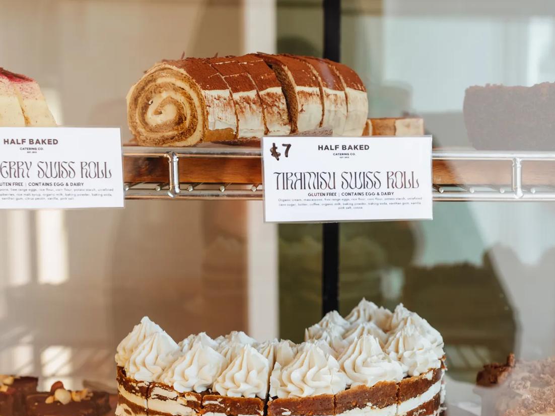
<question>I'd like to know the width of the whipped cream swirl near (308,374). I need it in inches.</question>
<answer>1.9 in.</answer>
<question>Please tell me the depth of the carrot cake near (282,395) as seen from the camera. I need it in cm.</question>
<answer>82.7 cm.</answer>
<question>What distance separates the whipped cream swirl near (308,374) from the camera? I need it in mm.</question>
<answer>830 mm.</answer>
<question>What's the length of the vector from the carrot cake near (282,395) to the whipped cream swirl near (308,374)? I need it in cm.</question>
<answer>2.3 cm.</answer>
